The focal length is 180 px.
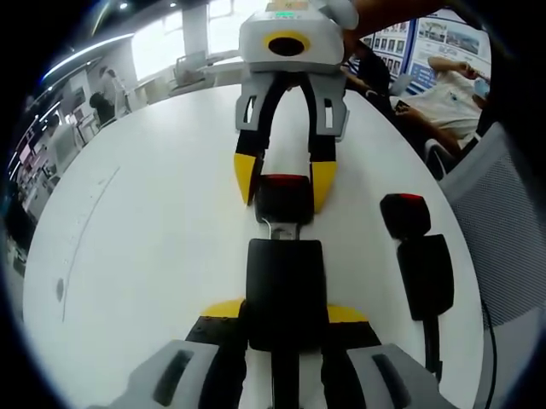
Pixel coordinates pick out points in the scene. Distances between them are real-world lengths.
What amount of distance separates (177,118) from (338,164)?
0.393 metres

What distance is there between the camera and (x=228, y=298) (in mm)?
128

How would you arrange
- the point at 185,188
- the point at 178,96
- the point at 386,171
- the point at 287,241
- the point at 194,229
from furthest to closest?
the point at 178,96
the point at 386,171
the point at 185,188
the point at 194,229
the point at 287,241

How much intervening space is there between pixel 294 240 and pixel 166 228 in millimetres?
135

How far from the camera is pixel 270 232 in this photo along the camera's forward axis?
0.510ft

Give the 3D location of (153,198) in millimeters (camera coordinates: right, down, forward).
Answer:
(-161, -29, 186)

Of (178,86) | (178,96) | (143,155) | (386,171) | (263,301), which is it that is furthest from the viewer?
(178,86)

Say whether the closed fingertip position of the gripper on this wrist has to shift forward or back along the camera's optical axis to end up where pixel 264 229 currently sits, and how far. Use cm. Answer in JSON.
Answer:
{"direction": "forward", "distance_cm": 4.9}

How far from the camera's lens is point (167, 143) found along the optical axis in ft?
0.867

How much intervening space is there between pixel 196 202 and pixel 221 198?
29 mm

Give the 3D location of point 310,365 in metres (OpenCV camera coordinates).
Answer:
(0.021, 0.103, 0.099)

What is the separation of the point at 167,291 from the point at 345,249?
0.532ft

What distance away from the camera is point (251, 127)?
0.480 ft

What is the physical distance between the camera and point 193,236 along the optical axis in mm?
158

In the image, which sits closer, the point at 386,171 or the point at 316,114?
the point at 316,114

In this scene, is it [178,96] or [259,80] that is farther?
[178,96]

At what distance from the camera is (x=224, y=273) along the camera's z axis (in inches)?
5.49

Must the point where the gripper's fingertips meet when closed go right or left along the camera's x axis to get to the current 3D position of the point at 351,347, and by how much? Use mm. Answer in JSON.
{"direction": "right", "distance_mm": 26}

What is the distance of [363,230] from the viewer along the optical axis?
165mm

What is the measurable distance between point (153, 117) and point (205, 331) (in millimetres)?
597

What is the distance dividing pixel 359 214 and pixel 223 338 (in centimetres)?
16.4

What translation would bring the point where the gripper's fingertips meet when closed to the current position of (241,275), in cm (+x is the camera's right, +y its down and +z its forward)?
(-3.7, -1.5, 2.4)

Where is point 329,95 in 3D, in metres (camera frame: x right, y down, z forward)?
(0.041, -0.109, 0.126)

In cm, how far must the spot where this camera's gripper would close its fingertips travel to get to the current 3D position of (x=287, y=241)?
4.6

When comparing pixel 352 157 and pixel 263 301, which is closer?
pixel 263 301

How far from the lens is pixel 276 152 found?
0.233 metres

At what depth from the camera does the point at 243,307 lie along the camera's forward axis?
99mm
